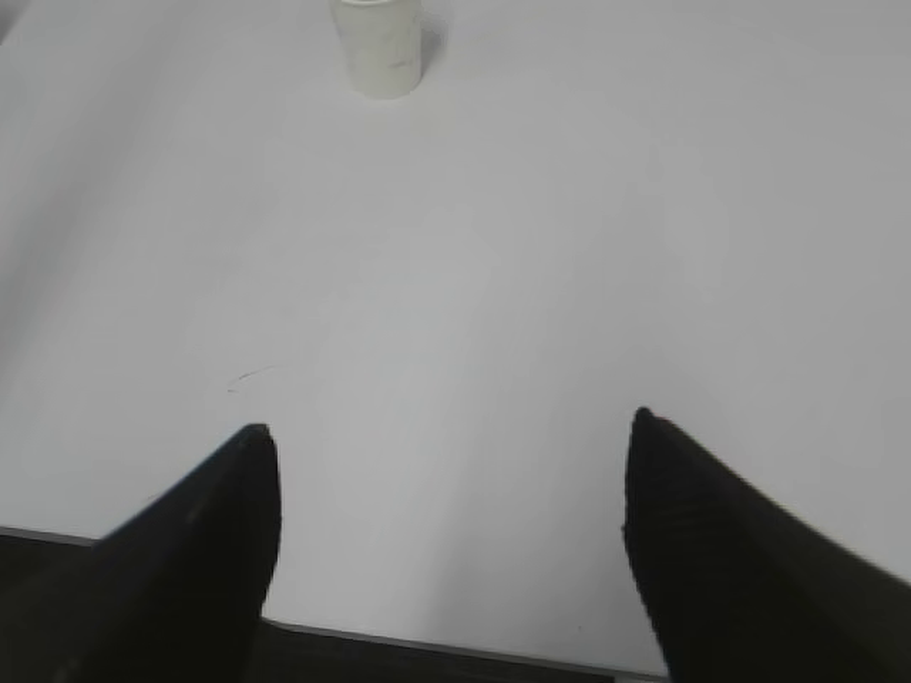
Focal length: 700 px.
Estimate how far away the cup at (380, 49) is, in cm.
51.4
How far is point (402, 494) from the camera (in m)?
0.35
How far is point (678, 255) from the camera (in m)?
0.43
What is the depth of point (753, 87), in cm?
51.6
